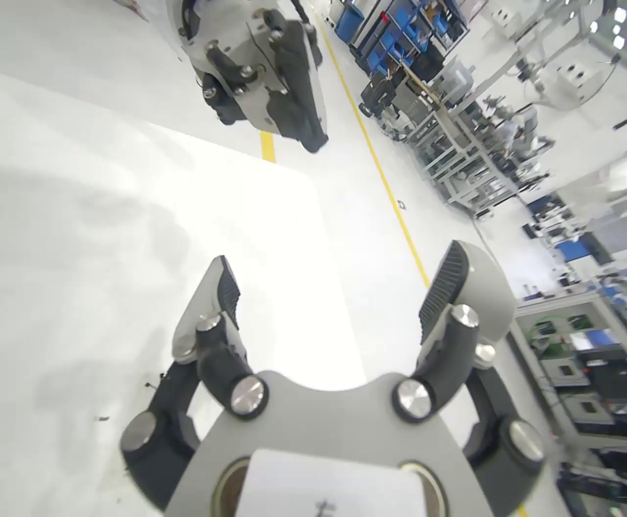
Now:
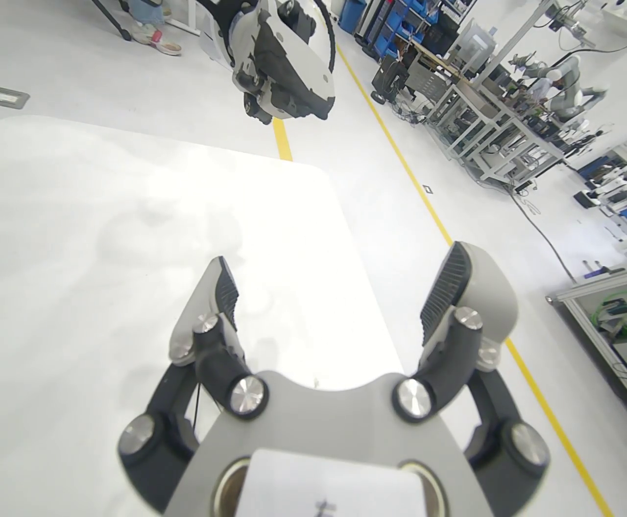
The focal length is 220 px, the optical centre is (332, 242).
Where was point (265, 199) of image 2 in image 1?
[247, 200]
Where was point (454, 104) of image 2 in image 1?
[432, 129]
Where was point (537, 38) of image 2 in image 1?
[507, 85]
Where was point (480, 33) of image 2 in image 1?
[461, 69]
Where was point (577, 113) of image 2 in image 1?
[532, 156]
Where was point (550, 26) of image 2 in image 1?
[519, 77]
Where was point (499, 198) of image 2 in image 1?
[462, 220]
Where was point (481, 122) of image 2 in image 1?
[454, 150]
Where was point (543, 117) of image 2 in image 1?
[505, 155]
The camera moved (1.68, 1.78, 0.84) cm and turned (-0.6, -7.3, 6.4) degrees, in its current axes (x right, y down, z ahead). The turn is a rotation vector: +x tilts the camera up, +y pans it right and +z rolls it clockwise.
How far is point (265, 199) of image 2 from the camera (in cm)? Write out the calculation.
In image 1: (247, 200)
Lens distortion: small
Without the rotation = (247, 200) rotated by (0.6, 7.3, -6.4) degrees = (274, 207)
Shift in x = 274 − 265 = 9 px, too small to triangulate
Estimated depth ≈ 49.4 cm
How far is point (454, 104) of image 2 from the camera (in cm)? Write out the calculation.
In image 1: (432, 129)
Lens distortion: small
Without the rotation = (432, 129) rotated by (0.6, 7.3, -6.4) degrees = (454, 106)
Shift in y = 106 − 104 = 2 px, too small to triangulate
Estimated depth ≈ 369.5 cm
